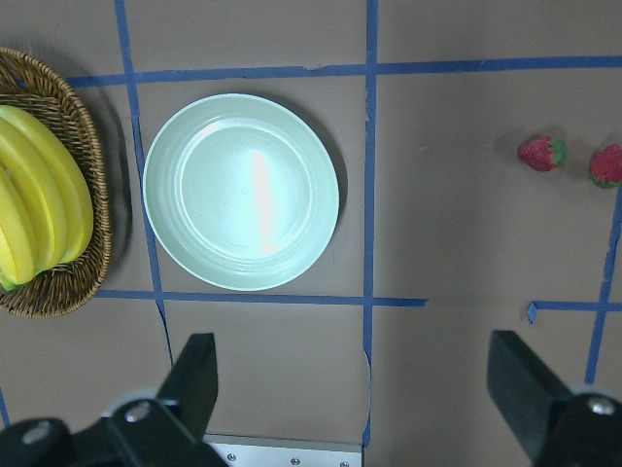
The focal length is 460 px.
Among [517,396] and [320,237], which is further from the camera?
[320,237]

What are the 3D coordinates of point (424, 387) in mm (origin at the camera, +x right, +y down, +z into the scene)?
(121, 178, 520)

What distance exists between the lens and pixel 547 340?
48.5cm

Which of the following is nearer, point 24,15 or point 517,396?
point 517,396

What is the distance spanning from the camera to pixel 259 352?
0.530m

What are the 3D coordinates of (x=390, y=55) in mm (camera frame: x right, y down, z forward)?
(66, -161, 417)

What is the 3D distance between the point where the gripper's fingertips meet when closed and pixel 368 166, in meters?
0.311

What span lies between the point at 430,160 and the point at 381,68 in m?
0.098

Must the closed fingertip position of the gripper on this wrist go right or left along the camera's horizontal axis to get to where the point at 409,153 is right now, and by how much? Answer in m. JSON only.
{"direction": "right", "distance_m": 0.077}

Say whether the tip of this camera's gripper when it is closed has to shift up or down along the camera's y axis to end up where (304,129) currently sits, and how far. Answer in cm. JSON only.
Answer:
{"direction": "up", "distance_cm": 13.4}

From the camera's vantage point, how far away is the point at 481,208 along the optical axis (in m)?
0.450

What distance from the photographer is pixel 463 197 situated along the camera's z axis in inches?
17.68

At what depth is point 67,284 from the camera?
51.4 cm

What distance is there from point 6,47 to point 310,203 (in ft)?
1.137

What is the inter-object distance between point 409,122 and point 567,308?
25.5cm

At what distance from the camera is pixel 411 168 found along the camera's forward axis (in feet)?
1.465

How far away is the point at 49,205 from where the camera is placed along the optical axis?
41.9 cm

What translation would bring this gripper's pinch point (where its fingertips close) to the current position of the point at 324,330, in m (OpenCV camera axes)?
(-0.005, 0.072, 0.353)

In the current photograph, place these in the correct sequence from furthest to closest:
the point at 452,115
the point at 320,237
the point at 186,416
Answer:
the point at 320,237 → the point at 452,115 → the point at 186,416

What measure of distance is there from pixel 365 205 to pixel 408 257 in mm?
71

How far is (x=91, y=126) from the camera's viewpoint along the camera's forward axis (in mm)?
431

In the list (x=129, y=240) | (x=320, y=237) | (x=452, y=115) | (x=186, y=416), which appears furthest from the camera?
(x=129, y=240)

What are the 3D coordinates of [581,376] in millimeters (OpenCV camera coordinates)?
(286, 157, 493)

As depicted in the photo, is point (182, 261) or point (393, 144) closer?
point (393, 144)

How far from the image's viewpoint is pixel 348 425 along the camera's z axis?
0.547 metres

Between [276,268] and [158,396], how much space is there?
1.209 feet

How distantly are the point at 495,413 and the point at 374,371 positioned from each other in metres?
0.146
